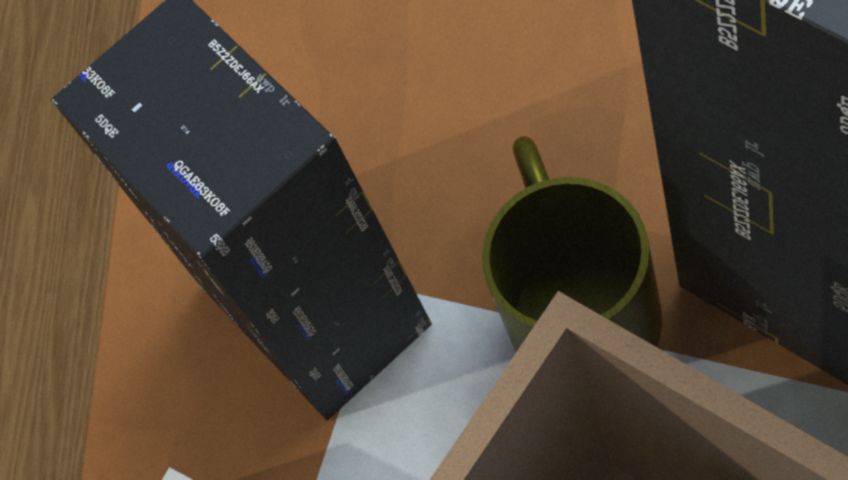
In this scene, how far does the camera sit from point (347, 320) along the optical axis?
29.97 inches

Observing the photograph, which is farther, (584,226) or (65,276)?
(65,276)

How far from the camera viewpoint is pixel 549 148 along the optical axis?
0.849 metres

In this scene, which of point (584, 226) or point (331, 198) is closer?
point (331, 198)

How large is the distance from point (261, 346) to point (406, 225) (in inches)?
3.86

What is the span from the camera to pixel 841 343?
0.739 m

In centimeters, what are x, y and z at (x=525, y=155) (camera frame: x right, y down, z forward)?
(4.2, -3.5, 77.4)

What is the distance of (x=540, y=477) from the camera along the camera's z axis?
696mm

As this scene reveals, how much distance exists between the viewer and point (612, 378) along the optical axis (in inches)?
25.71

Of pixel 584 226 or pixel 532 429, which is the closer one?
pixel 532 429

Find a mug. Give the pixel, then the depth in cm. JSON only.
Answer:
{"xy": [569, 252], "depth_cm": 82.0}

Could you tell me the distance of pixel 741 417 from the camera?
0.608m

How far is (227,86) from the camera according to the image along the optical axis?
670 mm

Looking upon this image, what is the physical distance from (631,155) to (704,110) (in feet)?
0.702

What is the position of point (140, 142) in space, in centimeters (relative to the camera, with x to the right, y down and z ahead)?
(-10.2, -3.5, 66.8)

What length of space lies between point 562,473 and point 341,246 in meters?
0.123

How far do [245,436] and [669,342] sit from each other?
0.625ft

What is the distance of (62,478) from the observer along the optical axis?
72.34 inches
